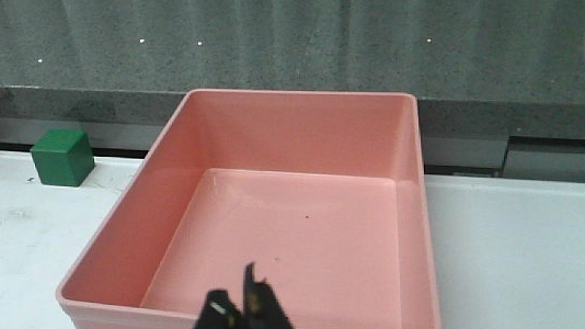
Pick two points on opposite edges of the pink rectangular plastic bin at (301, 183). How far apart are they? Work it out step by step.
Physical span ~ 23.5 cm
Edges: (105, 220), (432, 266)
Span in pixels = sqrt((432 - 105)**2 + (266 - 220)**2) = 330 px
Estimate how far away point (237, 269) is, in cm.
49.5
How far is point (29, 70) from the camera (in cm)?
69.4
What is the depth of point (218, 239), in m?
0.531
